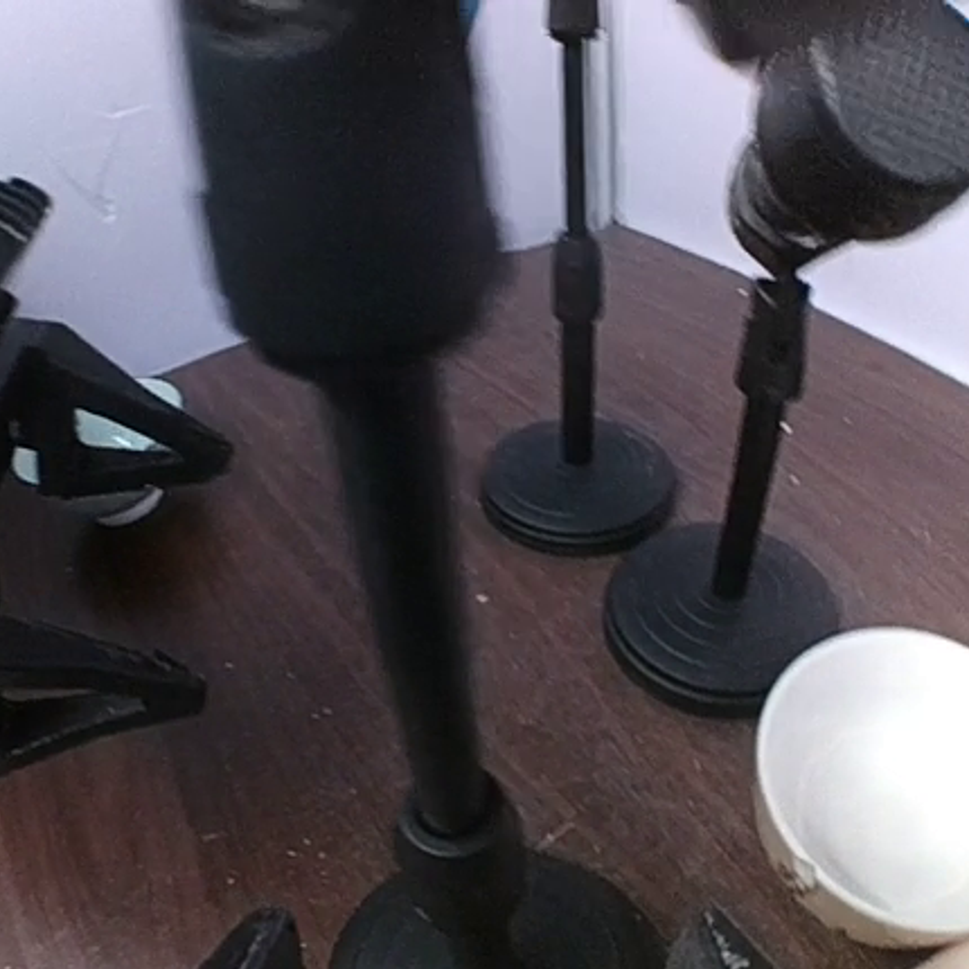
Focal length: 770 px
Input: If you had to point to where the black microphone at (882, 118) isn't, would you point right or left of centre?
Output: left
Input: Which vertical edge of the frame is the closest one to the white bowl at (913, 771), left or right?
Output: right
